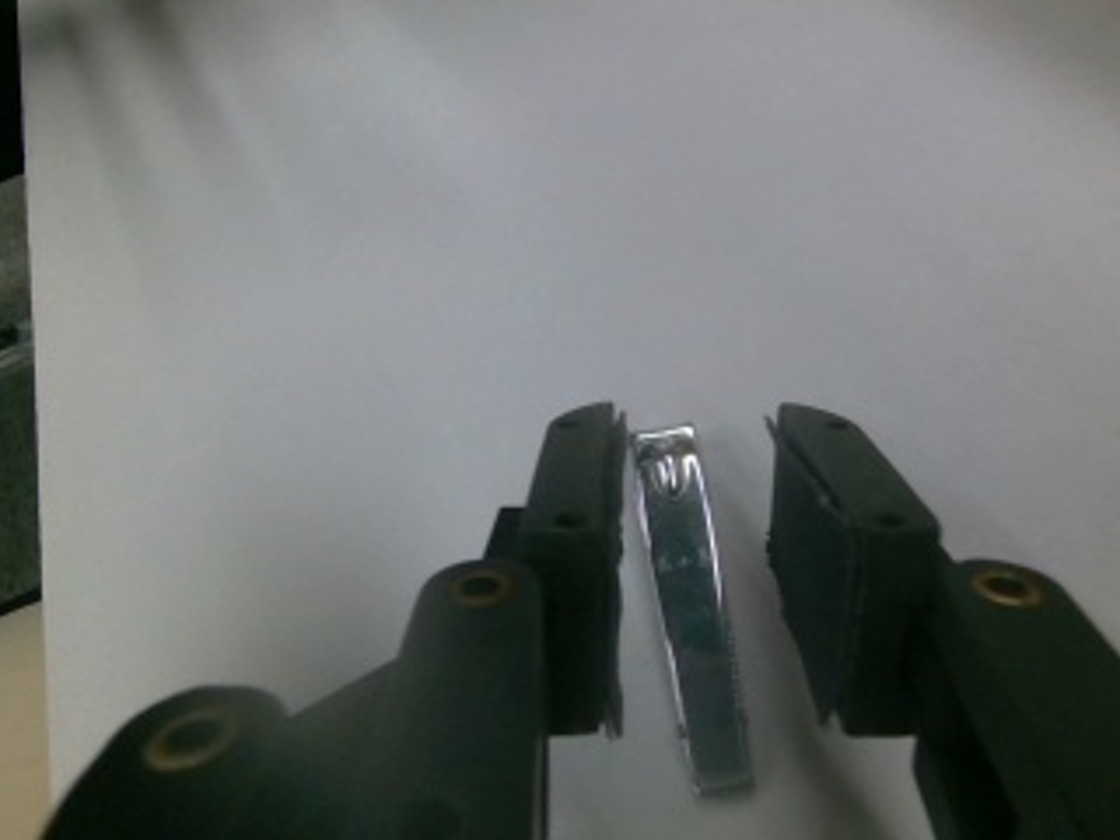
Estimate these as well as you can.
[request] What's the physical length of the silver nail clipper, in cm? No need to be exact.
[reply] 5 cm
